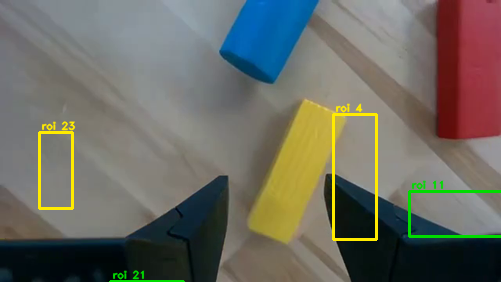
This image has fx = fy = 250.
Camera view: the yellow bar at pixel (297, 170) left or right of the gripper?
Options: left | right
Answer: right
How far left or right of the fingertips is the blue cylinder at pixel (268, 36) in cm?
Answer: left by 0.4 cm
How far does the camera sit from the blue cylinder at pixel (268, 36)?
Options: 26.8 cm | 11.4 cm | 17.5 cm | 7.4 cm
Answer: 11.4 cm
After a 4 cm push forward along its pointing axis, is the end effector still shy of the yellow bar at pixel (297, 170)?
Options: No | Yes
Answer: No
